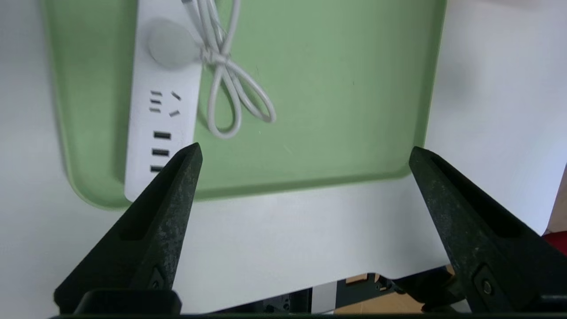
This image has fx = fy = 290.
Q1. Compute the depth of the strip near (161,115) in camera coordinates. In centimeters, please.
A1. I'd estimate 22.2 centimeters.

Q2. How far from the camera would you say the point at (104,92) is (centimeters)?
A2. The point at (104,92) sits about 22.8 centimeters away.

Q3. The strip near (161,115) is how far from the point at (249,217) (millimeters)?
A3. Somewhere around 143 millimeters.

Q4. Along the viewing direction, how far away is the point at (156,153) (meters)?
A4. 0.226 meters.

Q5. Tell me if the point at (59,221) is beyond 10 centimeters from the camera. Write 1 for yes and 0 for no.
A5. 1

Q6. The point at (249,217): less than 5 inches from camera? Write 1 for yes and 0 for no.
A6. 0

